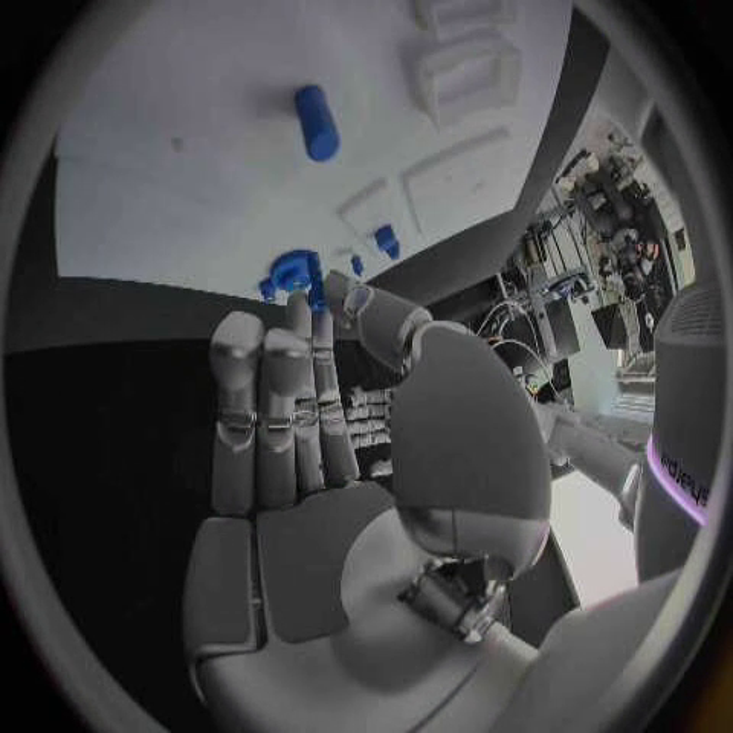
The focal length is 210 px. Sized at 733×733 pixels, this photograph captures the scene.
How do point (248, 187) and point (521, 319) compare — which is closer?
point (248, 187)

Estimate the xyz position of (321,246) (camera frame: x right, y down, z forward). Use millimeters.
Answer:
(-45, -110, 220)

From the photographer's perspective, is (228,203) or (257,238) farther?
(257,238)

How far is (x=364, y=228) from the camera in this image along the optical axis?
0.699 ft

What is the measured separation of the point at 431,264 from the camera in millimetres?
380

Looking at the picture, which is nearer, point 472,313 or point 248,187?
point 248,187

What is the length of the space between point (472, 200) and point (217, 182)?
0.272 meters

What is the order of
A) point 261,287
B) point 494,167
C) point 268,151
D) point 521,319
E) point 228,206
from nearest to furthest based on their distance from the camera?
point 268,151 < point 228,206 < point 494,167 < point 261,287 < point 521,319

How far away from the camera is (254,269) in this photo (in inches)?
8.06

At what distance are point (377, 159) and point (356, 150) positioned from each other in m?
0.021

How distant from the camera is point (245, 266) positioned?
7.60 inches

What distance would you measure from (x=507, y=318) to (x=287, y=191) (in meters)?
1.284

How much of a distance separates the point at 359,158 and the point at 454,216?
16.6 cm

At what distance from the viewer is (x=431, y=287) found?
527 mm

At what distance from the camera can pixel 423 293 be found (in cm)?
56.1

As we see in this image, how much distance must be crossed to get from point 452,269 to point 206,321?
0.506 meters

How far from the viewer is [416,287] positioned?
1.608 feet

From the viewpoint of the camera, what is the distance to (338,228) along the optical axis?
20.2 cm

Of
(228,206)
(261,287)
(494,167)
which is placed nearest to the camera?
(228,206)

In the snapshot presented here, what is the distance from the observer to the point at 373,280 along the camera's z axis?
0.370 m

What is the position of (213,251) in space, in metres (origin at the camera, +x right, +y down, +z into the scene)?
(-0.138, -0.086, 0.151)

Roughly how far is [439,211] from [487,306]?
132.5 cm

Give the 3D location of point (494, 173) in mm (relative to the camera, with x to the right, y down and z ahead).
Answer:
(150, -173, 163)
